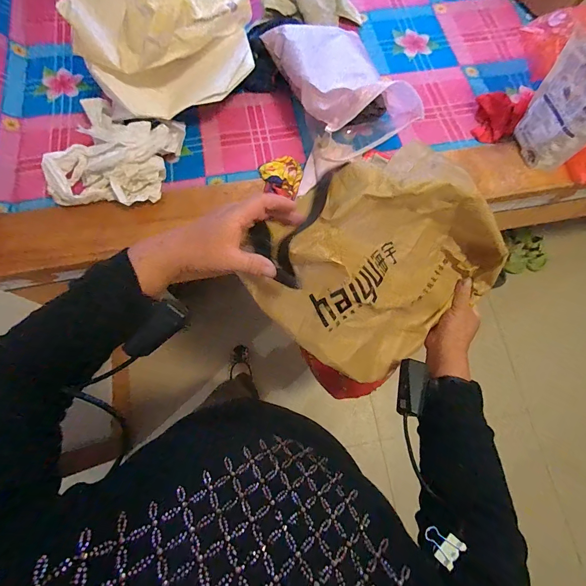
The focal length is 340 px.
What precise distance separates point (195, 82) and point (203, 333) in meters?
0.802

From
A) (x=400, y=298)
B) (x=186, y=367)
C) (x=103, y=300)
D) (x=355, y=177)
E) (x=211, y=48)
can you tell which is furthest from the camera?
(x=186, y=367)

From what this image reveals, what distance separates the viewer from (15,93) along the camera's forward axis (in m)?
0.798

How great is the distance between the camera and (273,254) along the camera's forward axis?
0.388m

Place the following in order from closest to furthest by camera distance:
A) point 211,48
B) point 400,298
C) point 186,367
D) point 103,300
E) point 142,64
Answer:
point 103,300
point 400,298
point 142,64
point 211,48
point 186,367

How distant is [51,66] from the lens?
0.828 meters

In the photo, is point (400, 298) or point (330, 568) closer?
point (330, 568)

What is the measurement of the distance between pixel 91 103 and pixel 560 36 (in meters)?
0.990

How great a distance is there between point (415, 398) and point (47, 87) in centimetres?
104.9

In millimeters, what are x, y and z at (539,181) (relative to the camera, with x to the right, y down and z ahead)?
(557, -252, 764)

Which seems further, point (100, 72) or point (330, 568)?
point (100, 72)

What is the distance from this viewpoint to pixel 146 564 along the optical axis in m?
0.189

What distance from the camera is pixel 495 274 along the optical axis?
18.45 inches

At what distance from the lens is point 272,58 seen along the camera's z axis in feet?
2.601

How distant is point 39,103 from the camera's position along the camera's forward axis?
2.654ft

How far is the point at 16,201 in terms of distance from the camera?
713 mm

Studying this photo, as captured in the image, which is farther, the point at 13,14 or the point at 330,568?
the point at 13,14

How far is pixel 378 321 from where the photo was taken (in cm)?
45.6

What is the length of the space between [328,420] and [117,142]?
112.9 centimetres

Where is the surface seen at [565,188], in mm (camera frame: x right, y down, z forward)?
(630, -241, 781)

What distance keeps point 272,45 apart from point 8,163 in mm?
637

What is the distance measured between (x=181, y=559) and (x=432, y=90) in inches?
40.46

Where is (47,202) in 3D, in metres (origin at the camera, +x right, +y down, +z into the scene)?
(-0.500, -0.184, 0.689)
